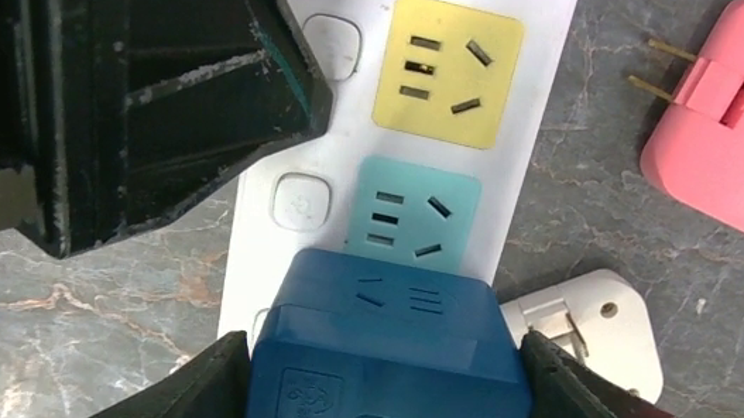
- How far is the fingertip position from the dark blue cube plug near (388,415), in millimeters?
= 27
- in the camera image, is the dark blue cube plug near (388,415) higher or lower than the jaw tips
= lower
